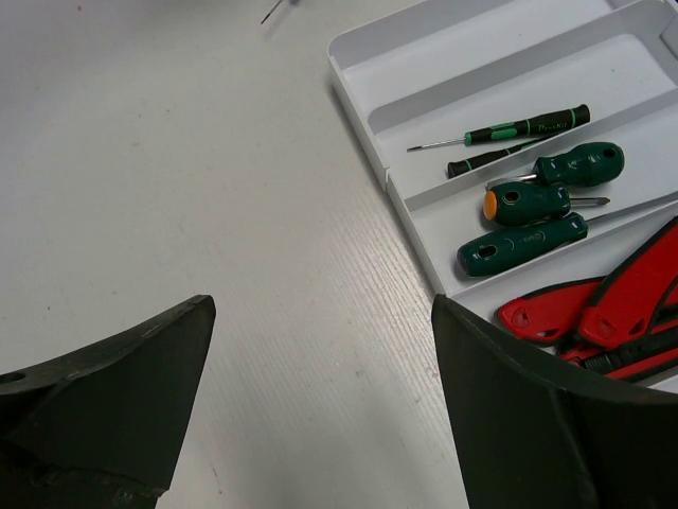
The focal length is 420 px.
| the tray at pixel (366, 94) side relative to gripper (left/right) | right |
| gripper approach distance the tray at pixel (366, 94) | 27.6 centimeters |
